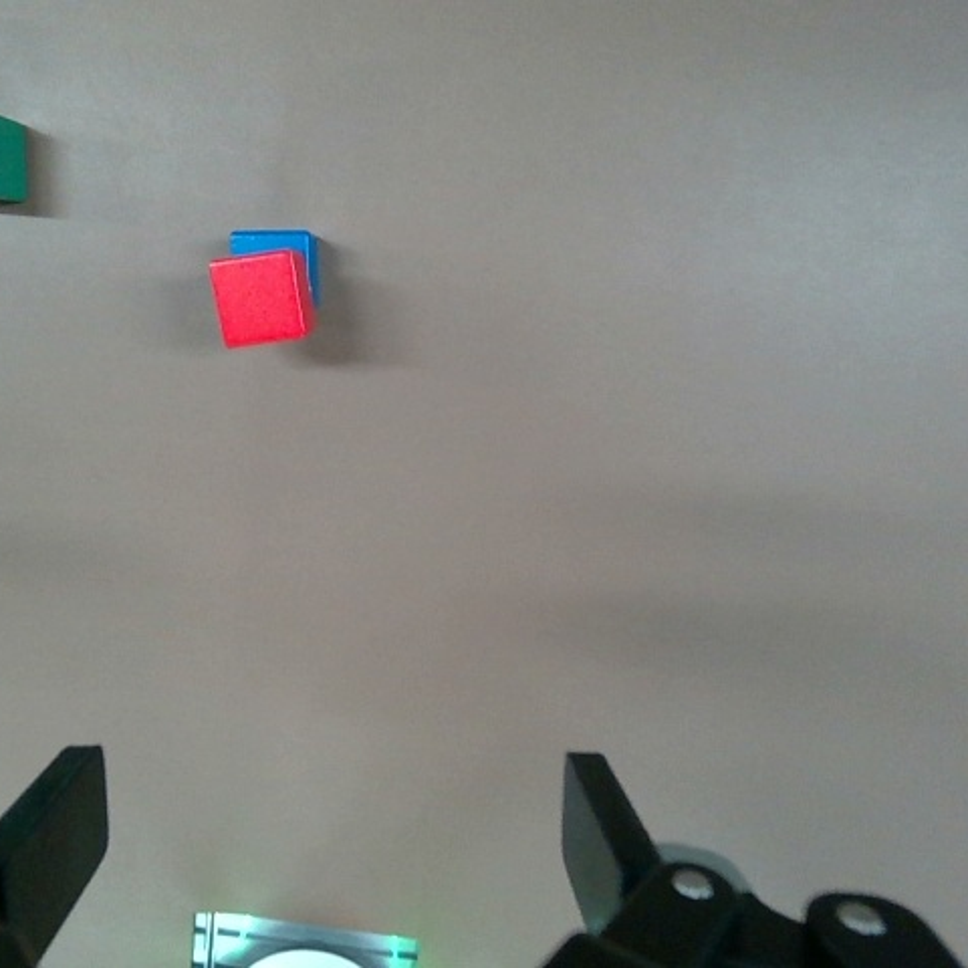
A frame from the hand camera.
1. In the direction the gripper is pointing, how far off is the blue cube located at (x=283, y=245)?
~14 in
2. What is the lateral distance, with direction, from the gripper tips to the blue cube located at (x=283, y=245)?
2 in to the left
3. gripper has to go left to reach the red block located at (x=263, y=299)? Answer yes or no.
Yes
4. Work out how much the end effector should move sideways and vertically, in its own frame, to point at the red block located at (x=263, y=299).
2 in to the left, 5 in up
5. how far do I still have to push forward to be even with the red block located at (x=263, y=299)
~12 in
